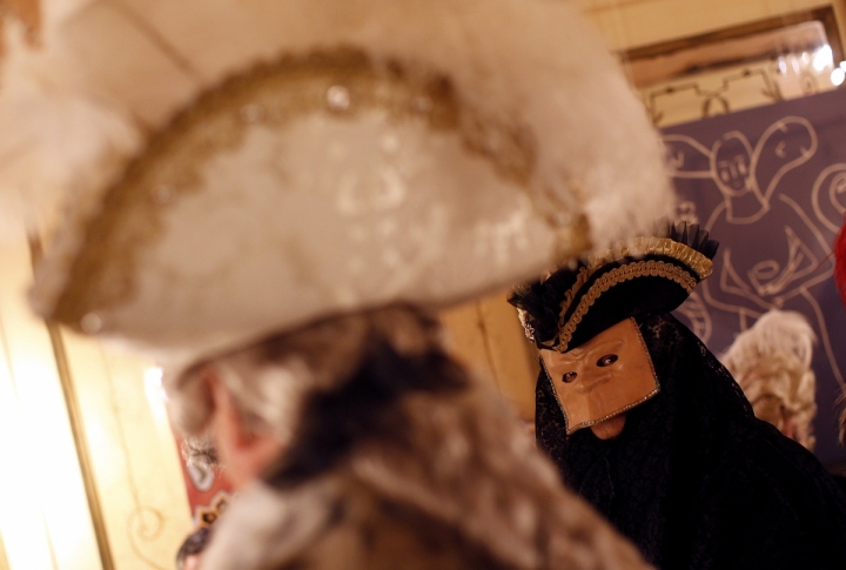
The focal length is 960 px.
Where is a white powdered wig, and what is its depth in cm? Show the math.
Pixel: (778, 371)
Edge pixels: (764, 315), (806, 447)
Apparent size = √((806 − 764)² + (447 − 315)²) = 139 px
True size ≈ 28.2 cm
Distance = focal length × true size / apparent size = 960 × 28.2 / 139 = 194.8 cm
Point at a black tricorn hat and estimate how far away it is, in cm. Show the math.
Pixel: (615, 286)
Edge pixels: (523, 326), (718, 243)
Apparent size = √((718 − 523)² + (326 − 243)²) = 212 px
True size ≈ 30.3 cm
Distance = focal length × true size / apparent size = 960 × 30.3 / 212 = 137.2 cm
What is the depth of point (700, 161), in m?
1.997
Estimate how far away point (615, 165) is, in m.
0.825
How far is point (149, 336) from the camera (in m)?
0.766
